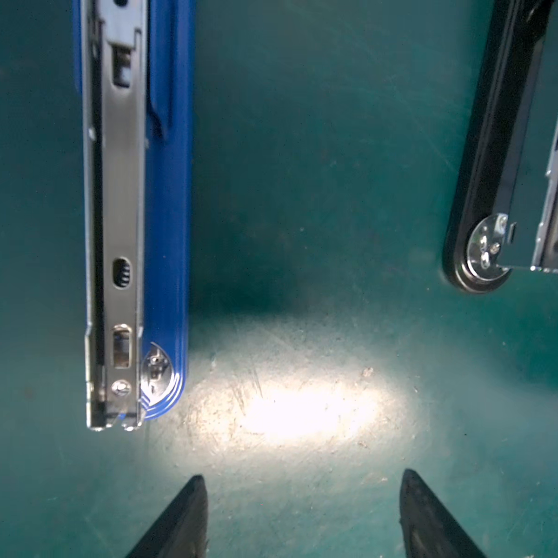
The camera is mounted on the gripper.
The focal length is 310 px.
[request] If the blue stapler at (160, 193) tows the black stapler at (489, 159) behind it, which way is the pair heading in the image, left or right?
[reply] left
[request] With x growing to the right, is centre_x minus the blue stapler at (160, 193)'s x greater than zero?
[reply] yes
